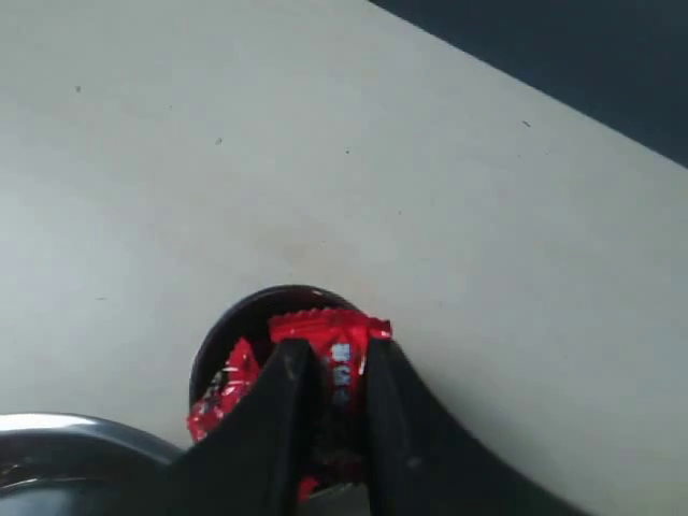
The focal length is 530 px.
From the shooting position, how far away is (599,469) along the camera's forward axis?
0.231 metres

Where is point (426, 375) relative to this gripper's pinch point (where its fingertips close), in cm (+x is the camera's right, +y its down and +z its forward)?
(3.9, 3.3, 12.5)

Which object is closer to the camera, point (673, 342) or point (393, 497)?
point (393, 497)

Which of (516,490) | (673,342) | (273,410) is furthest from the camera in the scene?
(673,342)

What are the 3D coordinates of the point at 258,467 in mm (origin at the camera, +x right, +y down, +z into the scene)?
(-11, 30, 69)

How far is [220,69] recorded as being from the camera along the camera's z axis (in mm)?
314

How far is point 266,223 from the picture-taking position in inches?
10.82

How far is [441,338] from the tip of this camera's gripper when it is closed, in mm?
142

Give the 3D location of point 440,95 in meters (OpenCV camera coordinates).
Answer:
(0.057, -0.082, 0.309)

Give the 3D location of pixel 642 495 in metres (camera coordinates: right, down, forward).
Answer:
(0.127, 0.110, 0.227)

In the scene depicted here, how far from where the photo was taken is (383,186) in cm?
28.5

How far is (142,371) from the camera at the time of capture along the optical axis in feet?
0.801

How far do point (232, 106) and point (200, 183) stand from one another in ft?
0.169

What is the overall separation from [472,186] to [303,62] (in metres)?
0.125

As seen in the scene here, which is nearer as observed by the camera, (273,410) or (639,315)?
(273,410)

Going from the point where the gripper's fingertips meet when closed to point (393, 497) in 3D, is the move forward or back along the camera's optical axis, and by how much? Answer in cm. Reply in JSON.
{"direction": "back", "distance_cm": 4.4}

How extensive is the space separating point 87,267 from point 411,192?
6.63 inches

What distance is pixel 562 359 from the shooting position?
0.250 m

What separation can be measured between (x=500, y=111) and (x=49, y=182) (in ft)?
0.819

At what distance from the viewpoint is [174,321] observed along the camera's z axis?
0.831 ft

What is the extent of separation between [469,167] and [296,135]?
9.7 centimetres

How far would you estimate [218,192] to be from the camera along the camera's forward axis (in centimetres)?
28.1

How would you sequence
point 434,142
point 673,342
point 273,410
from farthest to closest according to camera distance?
point 434,142, point 673,342, point 273,410

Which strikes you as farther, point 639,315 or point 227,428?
point 639,315

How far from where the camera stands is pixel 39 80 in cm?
30.9

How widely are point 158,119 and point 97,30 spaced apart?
0.079 m

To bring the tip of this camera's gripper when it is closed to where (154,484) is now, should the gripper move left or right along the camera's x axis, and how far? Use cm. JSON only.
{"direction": "left", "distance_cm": 2.2}
